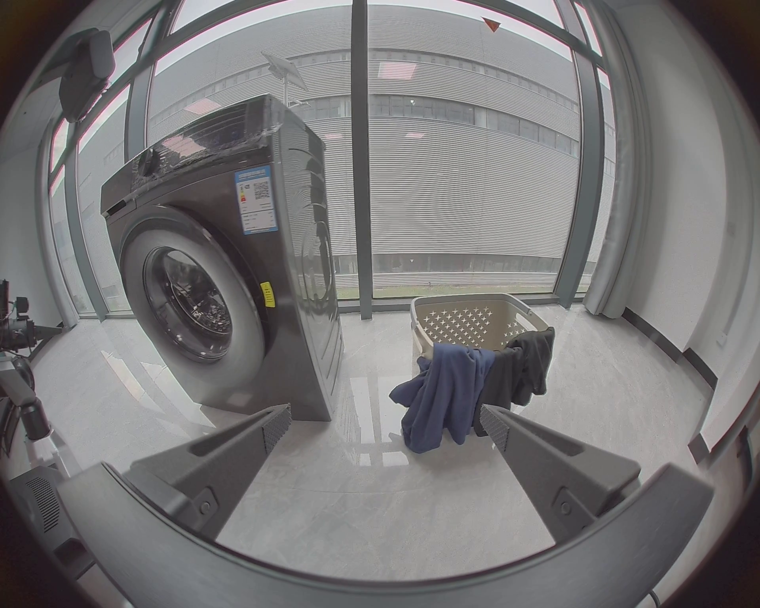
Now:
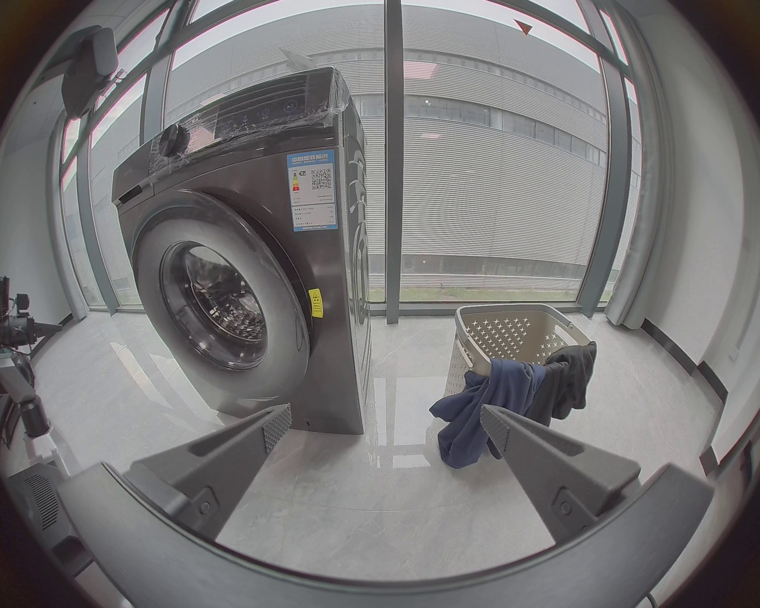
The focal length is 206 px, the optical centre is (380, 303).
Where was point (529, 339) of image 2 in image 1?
[492, 328]
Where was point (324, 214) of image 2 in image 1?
[266, 219]
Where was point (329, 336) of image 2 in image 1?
[283, 324]
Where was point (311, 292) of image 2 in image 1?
[263, 285]
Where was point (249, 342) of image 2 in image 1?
[220, 335]
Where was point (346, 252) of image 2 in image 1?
[290, 251]
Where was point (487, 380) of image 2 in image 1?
[431, 364]
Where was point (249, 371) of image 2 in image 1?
[219, 360]
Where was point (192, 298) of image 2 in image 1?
[171, 295]
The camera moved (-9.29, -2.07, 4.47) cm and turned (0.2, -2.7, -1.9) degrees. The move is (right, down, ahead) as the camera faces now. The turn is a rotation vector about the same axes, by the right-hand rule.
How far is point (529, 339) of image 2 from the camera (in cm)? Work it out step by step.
Same point in image 1: (492, 328)
Lens distortion: too large to triangulate
Depth by eye ~ 64.5 cm
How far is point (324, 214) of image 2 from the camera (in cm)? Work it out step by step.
Same point in image 1: (266, 219)
Lens distortion: too large to triangulate
Depth by eye ~ 27.1 cm
